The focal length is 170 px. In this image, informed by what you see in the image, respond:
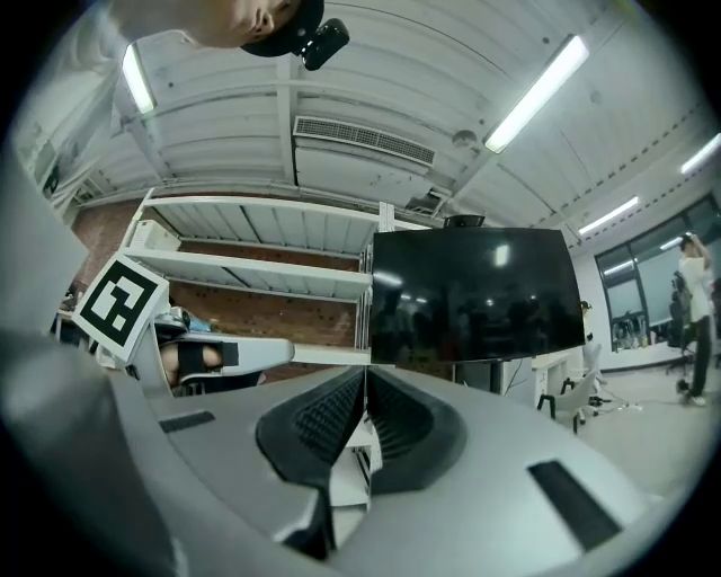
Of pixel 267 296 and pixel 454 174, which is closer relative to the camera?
pixel 267 296

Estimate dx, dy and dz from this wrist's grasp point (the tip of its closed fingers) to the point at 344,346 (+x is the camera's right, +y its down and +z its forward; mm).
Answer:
(-158, 480, 1307)

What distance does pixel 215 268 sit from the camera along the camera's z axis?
87.5 centimetres

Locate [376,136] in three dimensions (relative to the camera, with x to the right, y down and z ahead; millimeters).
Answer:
(115, -1257, 1168)

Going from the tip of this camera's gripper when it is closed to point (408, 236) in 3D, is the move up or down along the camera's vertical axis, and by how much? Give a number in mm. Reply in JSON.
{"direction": "up", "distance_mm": 325}

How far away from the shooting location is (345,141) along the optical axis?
3.816ft

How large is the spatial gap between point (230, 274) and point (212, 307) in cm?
57.9

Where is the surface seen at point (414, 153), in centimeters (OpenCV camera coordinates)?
(45.0, -116.5, 125.4)

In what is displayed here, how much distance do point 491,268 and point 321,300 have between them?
4.172ft

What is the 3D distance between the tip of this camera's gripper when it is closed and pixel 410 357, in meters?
0.76

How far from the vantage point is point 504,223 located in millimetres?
2260

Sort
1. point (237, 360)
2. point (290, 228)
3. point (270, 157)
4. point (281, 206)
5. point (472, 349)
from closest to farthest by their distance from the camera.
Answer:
point (237, 360) < point (472, 349) < point (281, 206) < point (290, 228) < point (270, 157)

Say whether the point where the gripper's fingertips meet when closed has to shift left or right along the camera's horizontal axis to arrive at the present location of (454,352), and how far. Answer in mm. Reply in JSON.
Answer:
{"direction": "right", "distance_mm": 441}

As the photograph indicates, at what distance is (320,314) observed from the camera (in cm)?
143.3

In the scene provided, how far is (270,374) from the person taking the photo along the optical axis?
1.18 metres

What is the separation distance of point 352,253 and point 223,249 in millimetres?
1262

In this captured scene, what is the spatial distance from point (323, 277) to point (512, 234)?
42.51 inches

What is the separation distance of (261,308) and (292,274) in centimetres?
73.9

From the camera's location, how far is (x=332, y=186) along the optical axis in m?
1.63

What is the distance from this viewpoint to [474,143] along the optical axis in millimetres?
951

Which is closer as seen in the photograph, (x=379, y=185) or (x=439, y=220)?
(x=379, y=185)

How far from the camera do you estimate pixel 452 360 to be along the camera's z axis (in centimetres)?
71.8

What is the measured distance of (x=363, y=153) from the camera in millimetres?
1320

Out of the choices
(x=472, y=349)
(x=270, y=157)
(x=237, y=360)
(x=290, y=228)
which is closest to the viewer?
(x=237, y=360)

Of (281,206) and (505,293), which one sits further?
(281,206)

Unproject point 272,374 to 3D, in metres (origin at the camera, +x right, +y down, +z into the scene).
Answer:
(-0.735, 0.724, 1.179)

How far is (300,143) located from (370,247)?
3.841 ft
